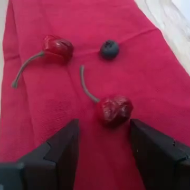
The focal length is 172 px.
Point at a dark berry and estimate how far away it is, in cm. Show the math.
Location: (109, 49)
Opposite edges: (105, 59), (114, 41)
Span in the image = √((114 − 105)² + (59 − 41)²) = 20 px
Real span ≈ 1.6 cm
Distance = focal length × real span ÷ span in the image = 172 × 1.6 ÷ 20 = 13.8 cm
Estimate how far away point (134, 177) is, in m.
0.097
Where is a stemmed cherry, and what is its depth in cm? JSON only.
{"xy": [114, 109], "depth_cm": 10.6}
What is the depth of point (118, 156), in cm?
10.2
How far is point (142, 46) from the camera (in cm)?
14.6
